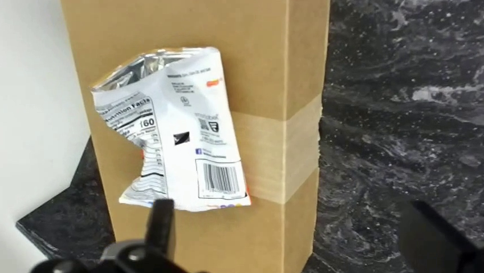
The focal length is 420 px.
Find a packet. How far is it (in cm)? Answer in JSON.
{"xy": [199, 138], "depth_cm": 34.0}
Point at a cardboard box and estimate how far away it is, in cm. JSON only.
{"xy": [184, 17], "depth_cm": 31.5}
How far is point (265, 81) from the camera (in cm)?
30.4
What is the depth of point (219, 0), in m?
0.294
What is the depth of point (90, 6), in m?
0.356
